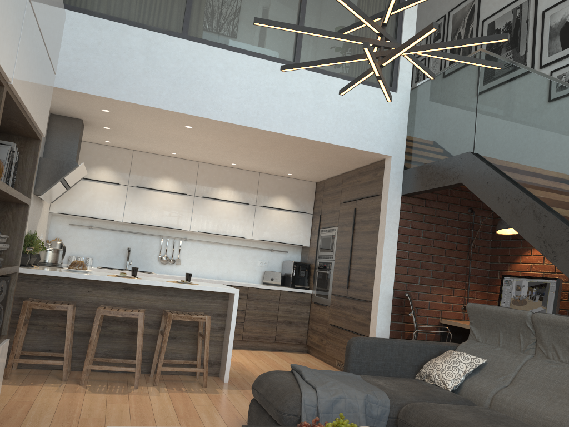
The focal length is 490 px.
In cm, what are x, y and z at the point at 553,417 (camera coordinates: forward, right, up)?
(265, 145, -110)

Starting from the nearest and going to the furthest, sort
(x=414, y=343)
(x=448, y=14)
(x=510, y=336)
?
(x=510, y=336), (x=414, y=343), (x=448, y=14)

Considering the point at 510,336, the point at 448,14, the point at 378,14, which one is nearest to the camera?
the point at 378,14

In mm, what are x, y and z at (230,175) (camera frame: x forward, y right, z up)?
(6791, -747, 525)

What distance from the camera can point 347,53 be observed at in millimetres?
5209

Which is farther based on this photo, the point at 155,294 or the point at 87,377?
the point at 155,294

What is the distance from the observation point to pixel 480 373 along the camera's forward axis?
337 cm

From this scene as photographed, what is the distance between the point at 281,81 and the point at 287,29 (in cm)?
272

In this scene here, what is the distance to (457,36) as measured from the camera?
671 cm

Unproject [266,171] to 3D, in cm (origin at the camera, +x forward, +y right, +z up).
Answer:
(682, -25, 58)

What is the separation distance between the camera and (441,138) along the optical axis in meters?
4.78

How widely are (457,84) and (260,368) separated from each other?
3.53m

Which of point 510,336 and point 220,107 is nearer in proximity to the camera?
point 510,336

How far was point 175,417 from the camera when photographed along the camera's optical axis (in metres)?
3.36

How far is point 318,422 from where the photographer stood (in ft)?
8.69

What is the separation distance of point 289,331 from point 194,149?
2.71 metres

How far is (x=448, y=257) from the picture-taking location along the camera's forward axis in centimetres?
537

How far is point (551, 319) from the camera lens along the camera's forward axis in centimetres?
307

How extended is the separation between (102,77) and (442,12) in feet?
16.8

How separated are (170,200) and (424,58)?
4.31 m

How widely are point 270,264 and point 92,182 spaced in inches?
106

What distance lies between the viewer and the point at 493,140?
13.4 feet
